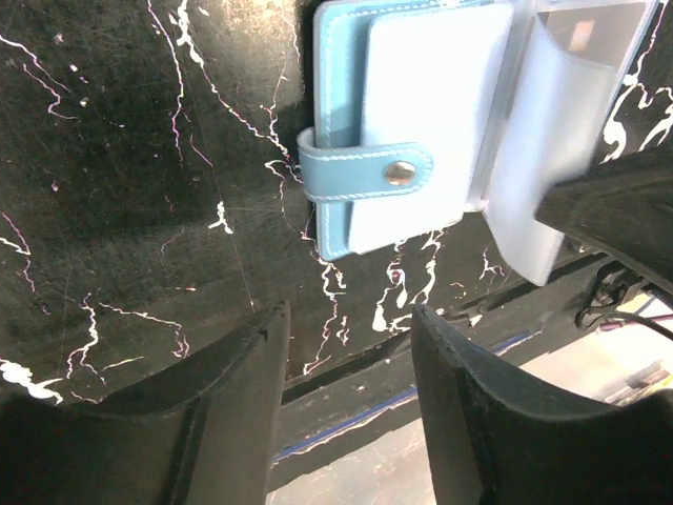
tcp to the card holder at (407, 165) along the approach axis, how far around 46 mm
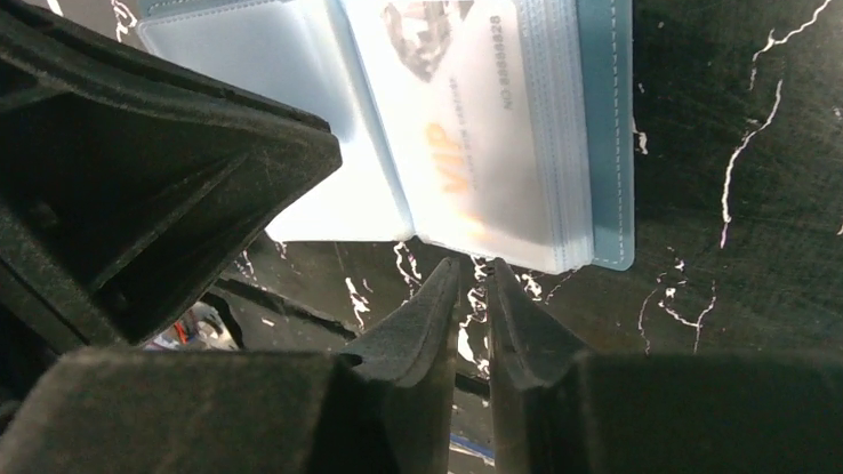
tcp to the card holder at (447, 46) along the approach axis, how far around 35 mm
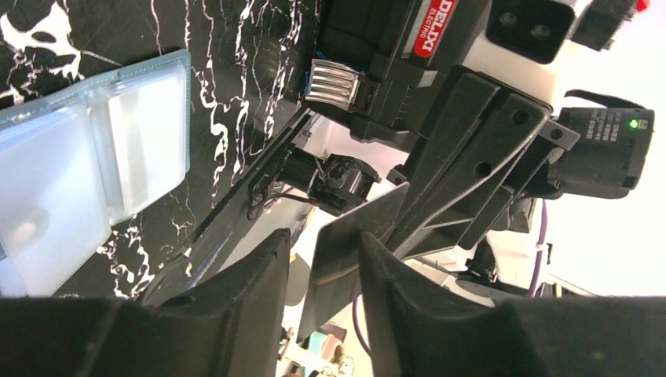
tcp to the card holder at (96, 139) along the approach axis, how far around 55 mm
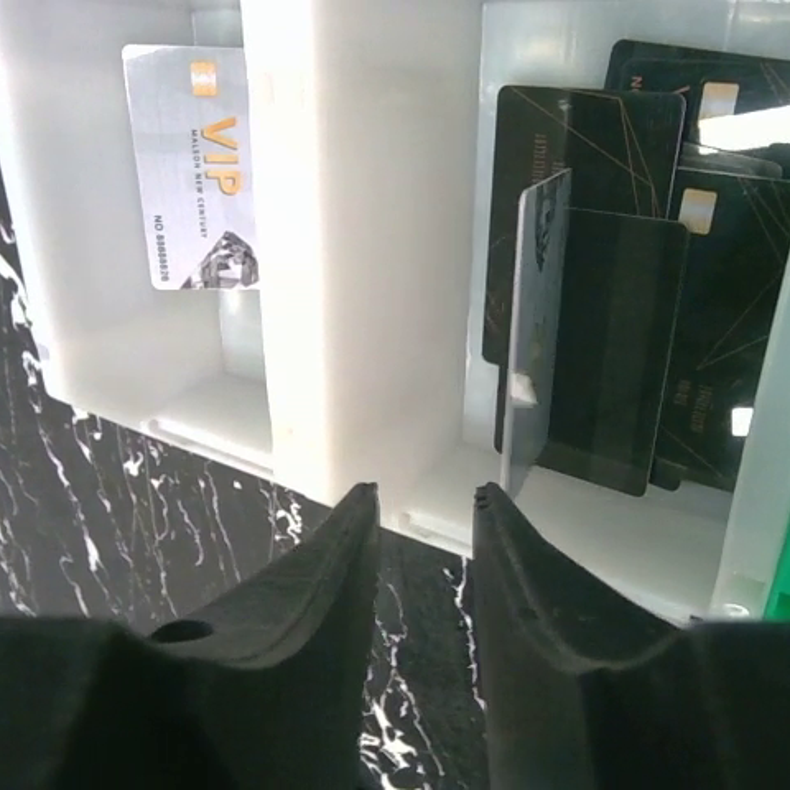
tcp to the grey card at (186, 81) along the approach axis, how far around 165 mm
